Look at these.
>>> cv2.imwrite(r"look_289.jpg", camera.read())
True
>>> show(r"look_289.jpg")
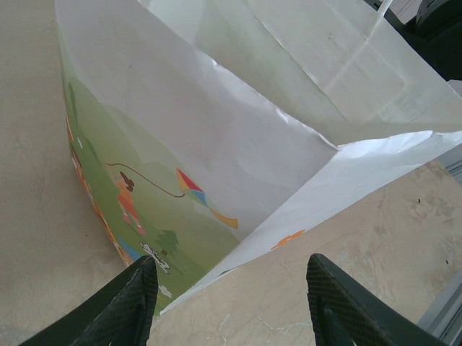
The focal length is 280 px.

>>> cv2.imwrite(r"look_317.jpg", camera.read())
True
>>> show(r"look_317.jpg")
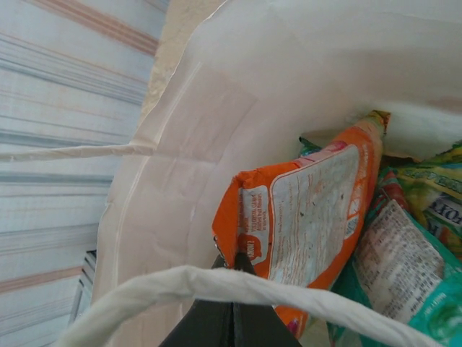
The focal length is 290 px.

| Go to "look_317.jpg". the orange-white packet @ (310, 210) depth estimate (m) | 0.13 |
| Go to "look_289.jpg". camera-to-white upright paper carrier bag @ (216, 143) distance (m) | 0.09 |
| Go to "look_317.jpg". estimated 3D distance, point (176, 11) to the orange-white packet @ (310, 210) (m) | 0.48 |
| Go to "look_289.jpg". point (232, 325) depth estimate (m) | 0.29 |
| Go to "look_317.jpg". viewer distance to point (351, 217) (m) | 0.16 |
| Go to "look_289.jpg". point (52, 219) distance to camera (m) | 0.28 |
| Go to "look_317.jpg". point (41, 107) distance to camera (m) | 0.48 |
